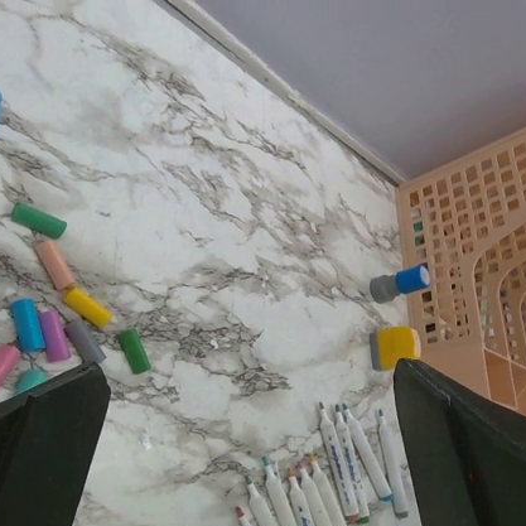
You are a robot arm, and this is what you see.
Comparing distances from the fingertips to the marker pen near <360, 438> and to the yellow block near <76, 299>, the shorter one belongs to the yellow block.
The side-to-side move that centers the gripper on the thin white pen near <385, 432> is 12.8 centimeters to the right.
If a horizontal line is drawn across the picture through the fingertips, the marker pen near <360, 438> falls below it.
